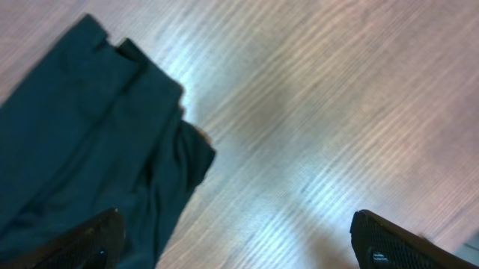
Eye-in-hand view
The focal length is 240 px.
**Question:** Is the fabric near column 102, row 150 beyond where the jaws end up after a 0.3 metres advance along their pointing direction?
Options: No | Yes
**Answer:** No

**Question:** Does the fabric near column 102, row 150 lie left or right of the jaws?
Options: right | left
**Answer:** left

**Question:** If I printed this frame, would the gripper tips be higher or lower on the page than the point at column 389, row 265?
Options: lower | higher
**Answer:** higher

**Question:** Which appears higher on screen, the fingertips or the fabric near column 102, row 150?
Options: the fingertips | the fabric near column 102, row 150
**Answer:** the fabric near column 102, row 150

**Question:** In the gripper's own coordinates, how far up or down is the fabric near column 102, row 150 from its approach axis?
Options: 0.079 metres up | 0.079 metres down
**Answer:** 0.079 metres down

